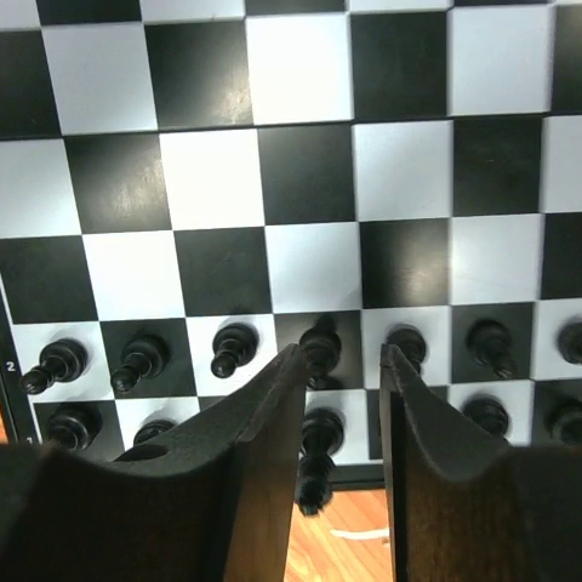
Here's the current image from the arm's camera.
the black pawn at (x=62, y=357) sideways distance from gripper (inches) = left: 3.9
fingertip-to-board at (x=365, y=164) distance (inches) = 2.5
the black pawn at (x=62, y=357) ahead of fingertips along the approach axis (inches) = 0.7
